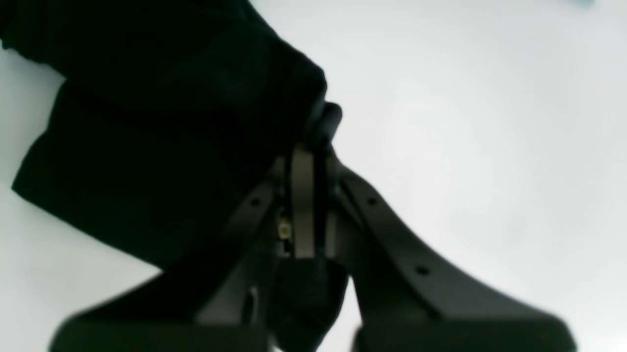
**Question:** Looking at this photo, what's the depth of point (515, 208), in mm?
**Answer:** 159 mm

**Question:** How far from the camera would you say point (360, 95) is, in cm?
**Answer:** 16.9 cm

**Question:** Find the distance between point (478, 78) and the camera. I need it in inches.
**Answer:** 6.8 in

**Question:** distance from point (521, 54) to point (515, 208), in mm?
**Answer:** 102 mm

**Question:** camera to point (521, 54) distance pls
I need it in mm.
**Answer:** 175 mm

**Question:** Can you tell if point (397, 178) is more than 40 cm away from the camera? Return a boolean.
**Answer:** false

